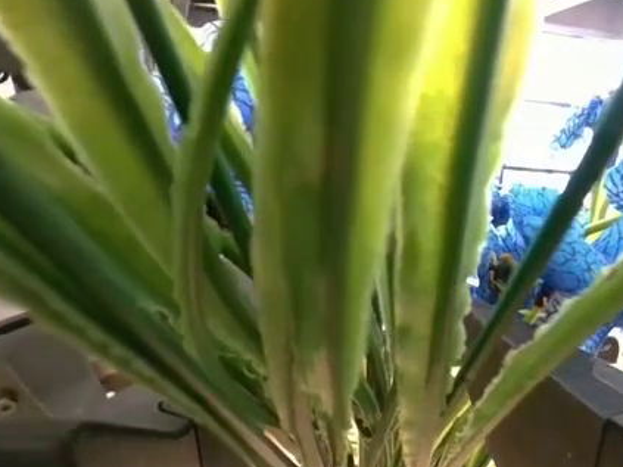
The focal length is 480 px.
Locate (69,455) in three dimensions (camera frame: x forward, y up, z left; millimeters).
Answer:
(35, -16, 18)

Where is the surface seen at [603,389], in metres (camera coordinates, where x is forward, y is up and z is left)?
(0.063, -0.021, -0.040)

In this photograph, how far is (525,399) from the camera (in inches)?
2.95

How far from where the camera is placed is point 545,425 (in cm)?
7.0

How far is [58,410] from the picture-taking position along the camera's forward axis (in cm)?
14.6

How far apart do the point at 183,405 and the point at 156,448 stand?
0.041 feet

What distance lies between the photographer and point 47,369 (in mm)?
149

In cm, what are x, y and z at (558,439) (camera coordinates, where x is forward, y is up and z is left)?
(6.6, -3.0, -3.6)

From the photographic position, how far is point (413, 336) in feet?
0.259

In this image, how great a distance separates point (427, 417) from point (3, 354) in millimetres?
128

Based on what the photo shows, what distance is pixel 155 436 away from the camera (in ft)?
0.168

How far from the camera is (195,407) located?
2.45 inches

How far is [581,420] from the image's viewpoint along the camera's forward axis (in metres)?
0.061

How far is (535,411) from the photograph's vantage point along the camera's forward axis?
0.072m
